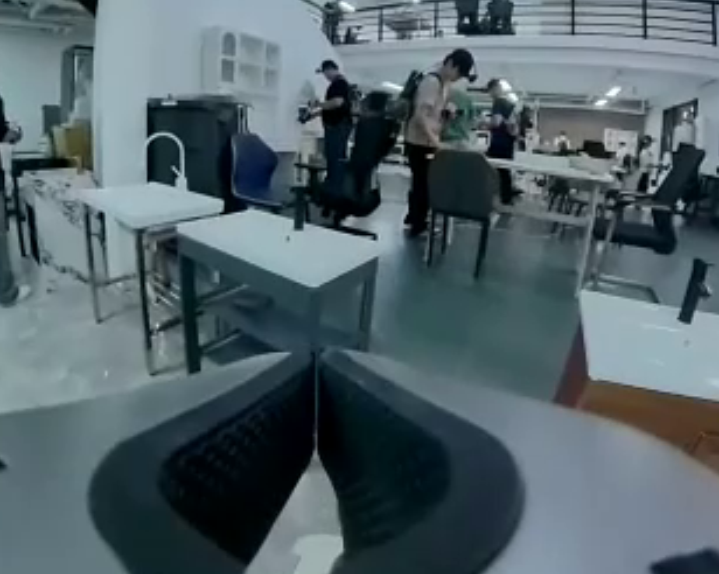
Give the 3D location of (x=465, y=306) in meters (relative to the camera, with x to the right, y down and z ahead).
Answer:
(0.568, 0.118, 1.927)

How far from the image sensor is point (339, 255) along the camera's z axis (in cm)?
118.7

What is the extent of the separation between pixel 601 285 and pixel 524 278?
0.530m

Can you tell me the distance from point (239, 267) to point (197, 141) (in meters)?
1.306

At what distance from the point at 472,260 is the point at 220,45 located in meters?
3.069

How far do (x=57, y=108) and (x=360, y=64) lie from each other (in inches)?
215.99

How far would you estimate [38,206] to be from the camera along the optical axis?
69.62 inches

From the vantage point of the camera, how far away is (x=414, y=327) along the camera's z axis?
170.7 centimetres

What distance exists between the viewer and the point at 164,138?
1.883 metres

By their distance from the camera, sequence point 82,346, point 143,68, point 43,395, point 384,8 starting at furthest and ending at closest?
point 384,8
point 143,68
point 82,346
point 43,395

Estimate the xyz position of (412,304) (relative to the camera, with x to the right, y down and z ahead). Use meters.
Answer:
(0.277, 0.096, 1.919)

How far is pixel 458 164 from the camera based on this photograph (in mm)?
1929

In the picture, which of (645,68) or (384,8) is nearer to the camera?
(645,68)

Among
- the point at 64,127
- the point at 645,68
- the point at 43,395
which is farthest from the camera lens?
the point at 645,68

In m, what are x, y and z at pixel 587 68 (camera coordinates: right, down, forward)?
(3.865, -3.279, 4.559)

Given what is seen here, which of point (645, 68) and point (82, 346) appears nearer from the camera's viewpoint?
point (82, 346)

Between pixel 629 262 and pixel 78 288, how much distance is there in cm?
420.0

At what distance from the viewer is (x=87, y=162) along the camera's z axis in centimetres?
244.4

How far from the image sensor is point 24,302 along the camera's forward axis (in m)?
1.807

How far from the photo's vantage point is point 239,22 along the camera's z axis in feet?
9.712

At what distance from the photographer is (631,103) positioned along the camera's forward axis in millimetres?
4599

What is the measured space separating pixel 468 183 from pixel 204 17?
3.037 meters

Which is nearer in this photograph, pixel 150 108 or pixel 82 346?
pixel 82 346
